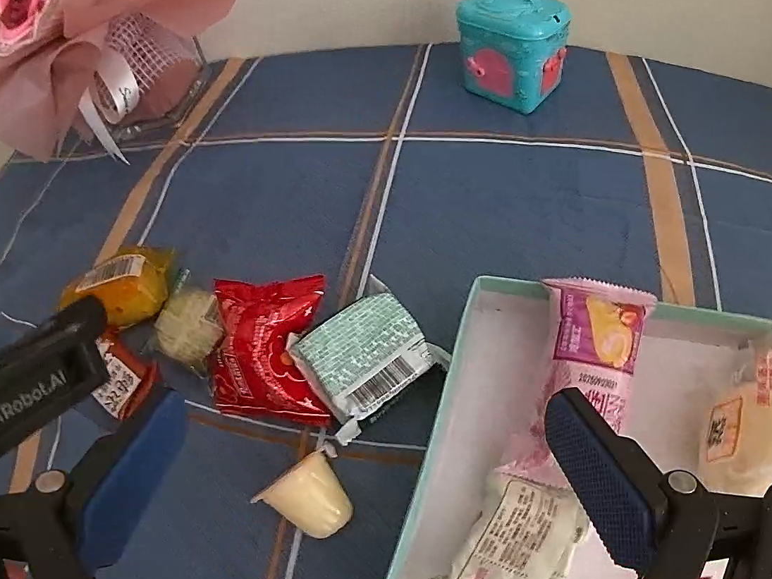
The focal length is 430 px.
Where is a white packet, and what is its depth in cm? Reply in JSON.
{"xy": [508, 571], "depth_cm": 14.7}
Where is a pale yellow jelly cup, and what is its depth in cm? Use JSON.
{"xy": [304, 494], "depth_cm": 17.6}
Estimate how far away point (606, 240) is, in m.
0.25
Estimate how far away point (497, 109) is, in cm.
33.9
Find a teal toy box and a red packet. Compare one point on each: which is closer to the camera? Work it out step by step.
Teal toy box: at (512, 29), depth ≈ 27.4 cm
Red packet: at (254, 370), depth ≈ 20.4 cm
Comparison: 20.4 < 27.4
Closer to the camera: red packet
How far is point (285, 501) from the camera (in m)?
0.17
